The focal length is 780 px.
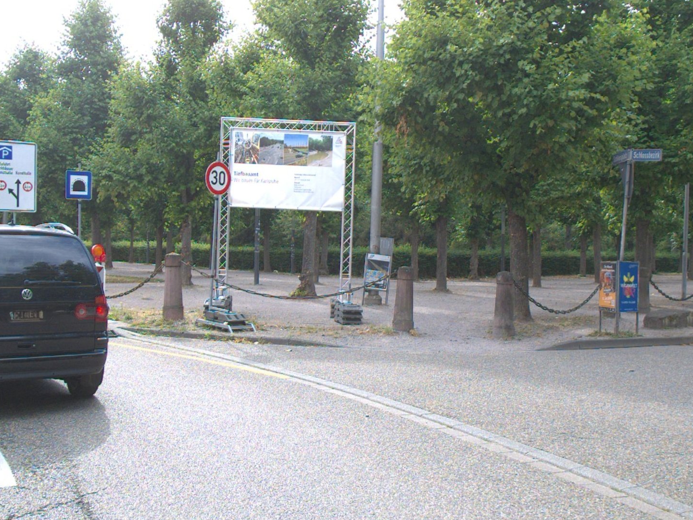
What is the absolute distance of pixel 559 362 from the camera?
36.7ft

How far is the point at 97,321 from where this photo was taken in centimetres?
718

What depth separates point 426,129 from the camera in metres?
16.2

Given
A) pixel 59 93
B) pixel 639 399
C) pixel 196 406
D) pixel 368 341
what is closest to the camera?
pixel 196 406

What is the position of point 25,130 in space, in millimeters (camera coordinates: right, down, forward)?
(-14647, -5619, 35015)

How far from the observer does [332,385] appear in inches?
351

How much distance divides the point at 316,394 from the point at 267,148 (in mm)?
8327

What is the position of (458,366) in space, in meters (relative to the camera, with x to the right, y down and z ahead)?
(1.51, 1.36, 10.52)

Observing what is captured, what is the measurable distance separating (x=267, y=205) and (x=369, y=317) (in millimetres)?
3220

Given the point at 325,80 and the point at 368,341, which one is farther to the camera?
the point at 325,80

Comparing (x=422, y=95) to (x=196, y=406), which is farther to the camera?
(x=422, y=95)

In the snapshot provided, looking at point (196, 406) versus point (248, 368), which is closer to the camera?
point (196, 406)

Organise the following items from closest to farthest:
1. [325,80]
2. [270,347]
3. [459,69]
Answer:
[270,347]
[459,69]
[325,80]

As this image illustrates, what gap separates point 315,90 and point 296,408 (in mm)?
13408

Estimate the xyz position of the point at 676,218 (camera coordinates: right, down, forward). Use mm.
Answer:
(12217, -1477, 29066)

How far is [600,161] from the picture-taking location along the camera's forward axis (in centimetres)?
1763

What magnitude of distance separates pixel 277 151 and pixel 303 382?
7.52m

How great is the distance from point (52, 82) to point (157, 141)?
50.2 feet

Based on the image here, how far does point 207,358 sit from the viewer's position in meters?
11.0

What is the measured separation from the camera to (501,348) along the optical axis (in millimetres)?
12937

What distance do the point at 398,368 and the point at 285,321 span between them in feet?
18.2

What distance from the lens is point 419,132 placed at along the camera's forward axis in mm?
15610

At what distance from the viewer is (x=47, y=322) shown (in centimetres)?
684
